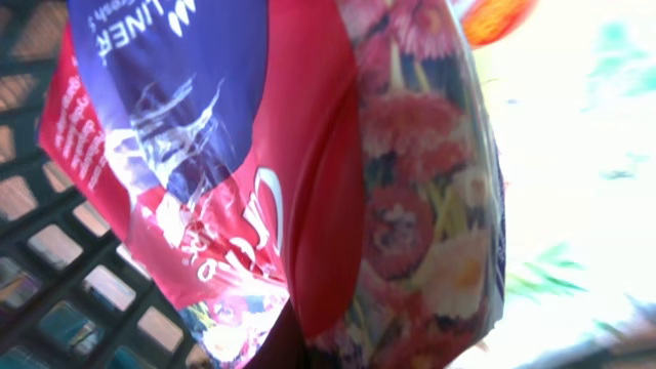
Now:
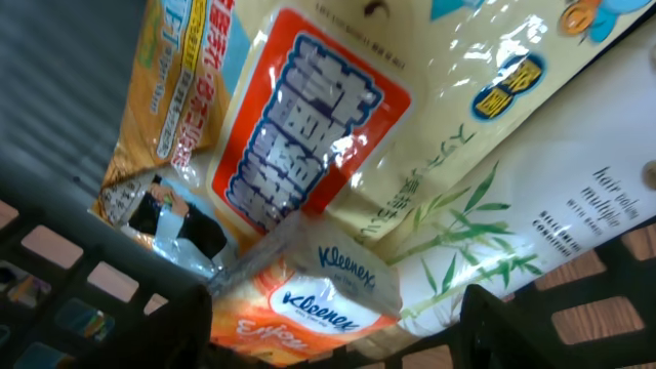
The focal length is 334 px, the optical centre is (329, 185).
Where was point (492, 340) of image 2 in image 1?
on the gripper
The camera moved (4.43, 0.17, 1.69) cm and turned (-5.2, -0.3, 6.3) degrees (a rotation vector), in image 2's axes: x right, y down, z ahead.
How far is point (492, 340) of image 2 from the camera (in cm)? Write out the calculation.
In image 1: it moves with the camera, so can't triangulate
Depth ≈ 6.8 cm
